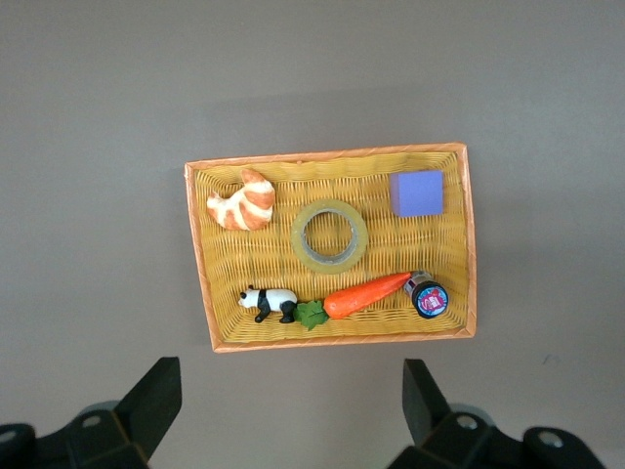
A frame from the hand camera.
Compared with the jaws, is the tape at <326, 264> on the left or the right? right
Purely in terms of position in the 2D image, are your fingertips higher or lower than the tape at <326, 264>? lower
